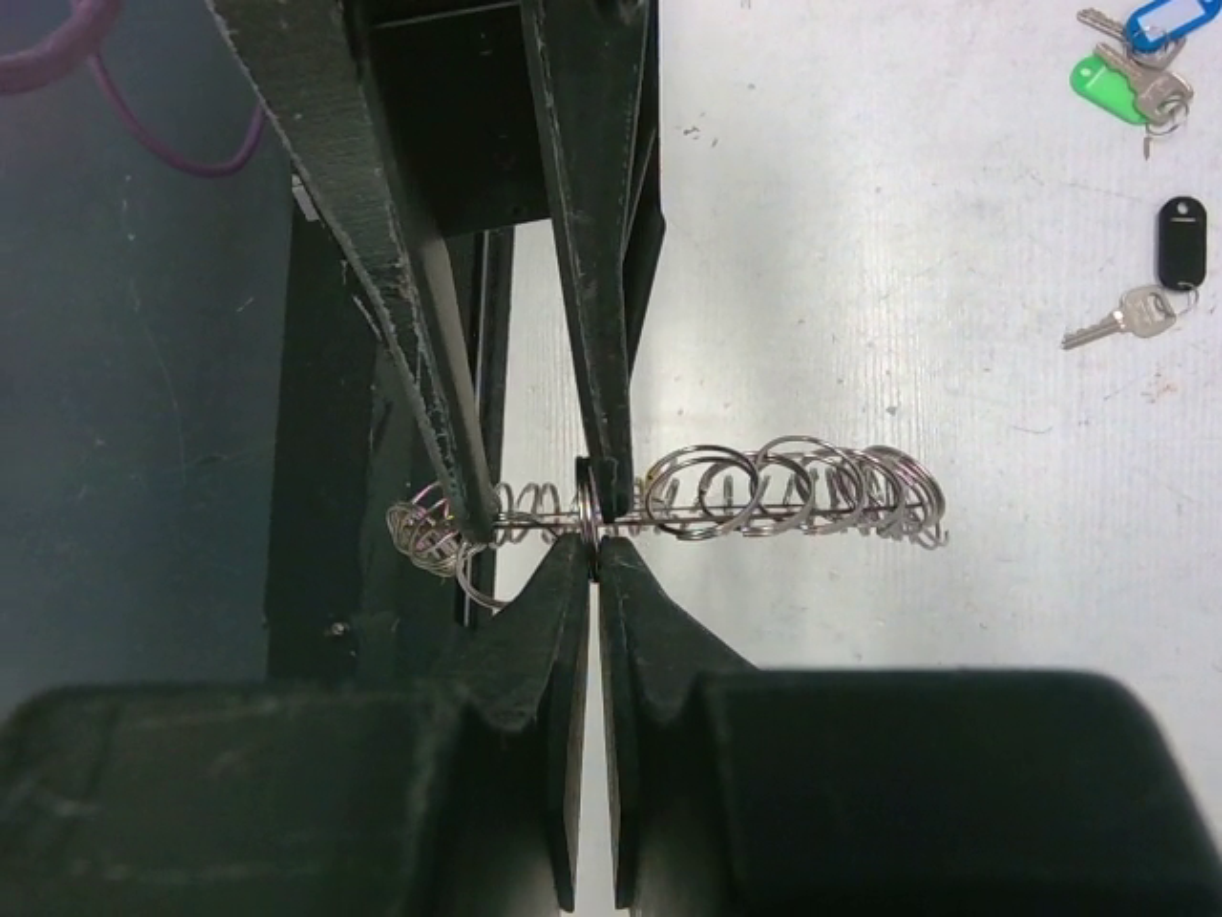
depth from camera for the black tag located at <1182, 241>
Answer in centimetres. Looks like 37.4 centimetres.
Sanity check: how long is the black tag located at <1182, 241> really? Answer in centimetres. Somewhere around 4.8 centimetres.
